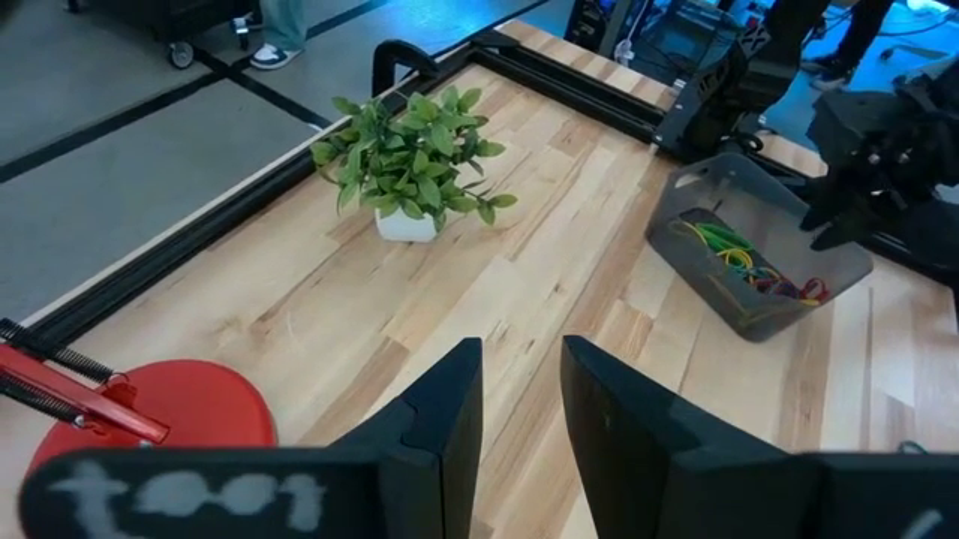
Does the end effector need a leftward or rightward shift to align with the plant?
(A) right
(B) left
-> (B)
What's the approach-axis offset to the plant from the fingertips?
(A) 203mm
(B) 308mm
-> (B)
